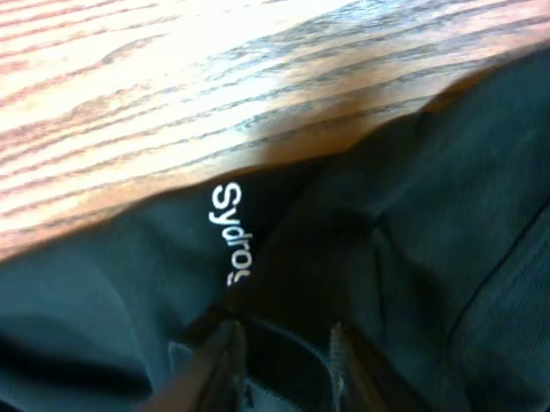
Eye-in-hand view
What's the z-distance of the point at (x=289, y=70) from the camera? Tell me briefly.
Close to 5.2 in.
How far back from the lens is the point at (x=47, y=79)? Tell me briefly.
Maybe 5.7 in.
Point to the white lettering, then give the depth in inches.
(x=229, y=234), 5.8 in
